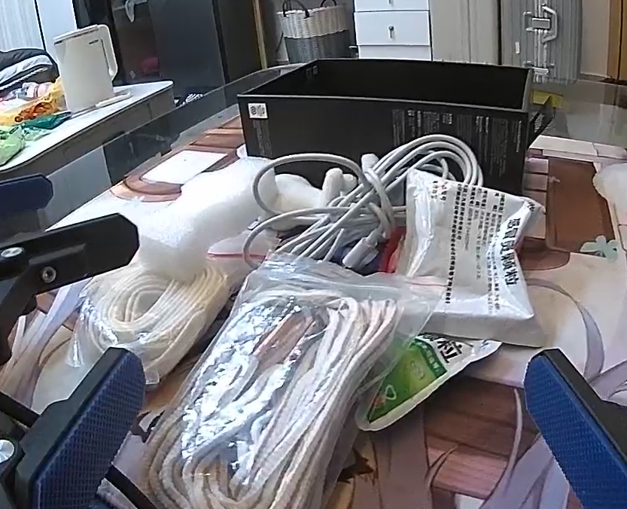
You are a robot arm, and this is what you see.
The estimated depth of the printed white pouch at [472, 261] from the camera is 195 mm.
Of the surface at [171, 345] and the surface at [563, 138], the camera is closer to the surface at [171, 345].
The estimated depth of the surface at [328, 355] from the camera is 139 mm.
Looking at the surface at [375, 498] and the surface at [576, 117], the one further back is the surface at [576, 117].
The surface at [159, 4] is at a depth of 2242 mm.
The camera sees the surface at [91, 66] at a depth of 1074 mm.
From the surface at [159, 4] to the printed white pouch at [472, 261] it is 2660 mm.
